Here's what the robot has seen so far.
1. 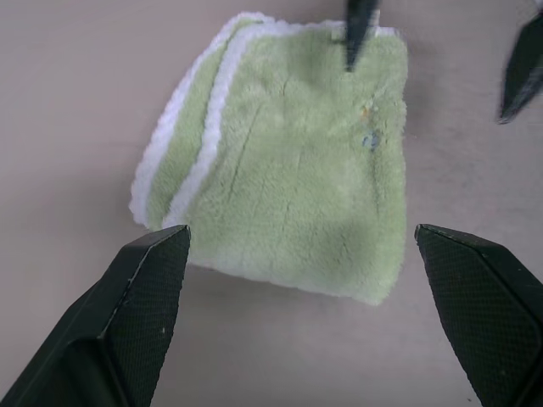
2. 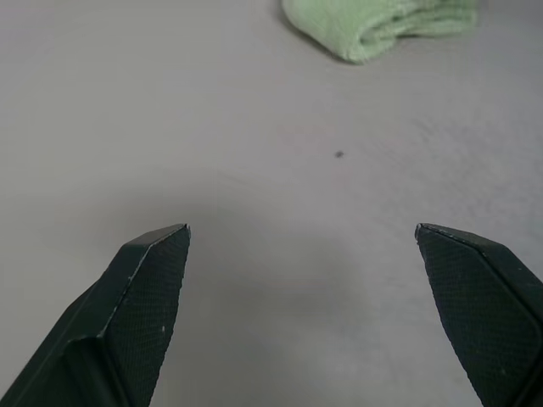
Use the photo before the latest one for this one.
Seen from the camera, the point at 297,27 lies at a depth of 19.2 cm.
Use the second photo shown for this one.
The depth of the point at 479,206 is 19.6 cm.
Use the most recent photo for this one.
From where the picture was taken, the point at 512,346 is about 6.2 cm away.
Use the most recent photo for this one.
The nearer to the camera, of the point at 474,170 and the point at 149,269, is the point at 149,269.
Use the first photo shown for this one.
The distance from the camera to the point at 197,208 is 15.3 cm.
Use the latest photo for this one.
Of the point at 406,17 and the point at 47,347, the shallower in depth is the point at 47,347.
